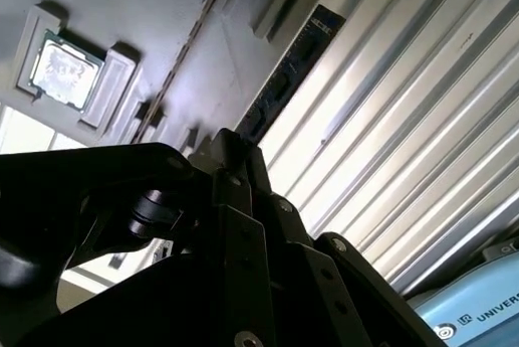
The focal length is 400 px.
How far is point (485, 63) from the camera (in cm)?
23.8
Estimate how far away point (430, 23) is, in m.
0.23
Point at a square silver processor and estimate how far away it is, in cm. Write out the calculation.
Location: (64, 73)
Edges: (38, 58), (94, 86)
Size in pixels = √((94 - 38)² + (86 - 58)²) = 63 px
Actual size ≈ 3.6 cm
Distance = focal length × actual size / size in pixels = 400 × 3.6 / 63 = 22.9 cm
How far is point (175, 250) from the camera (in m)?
0.10
